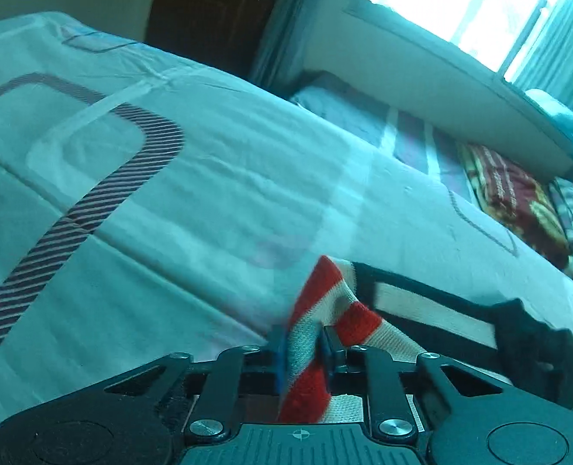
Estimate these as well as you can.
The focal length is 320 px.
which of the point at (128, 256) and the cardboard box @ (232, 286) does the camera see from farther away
I can't answer that: there isn't a cardboard box in the photo.
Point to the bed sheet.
(172, 200)
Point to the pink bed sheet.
No pink bed sheet in view, so I can't say.
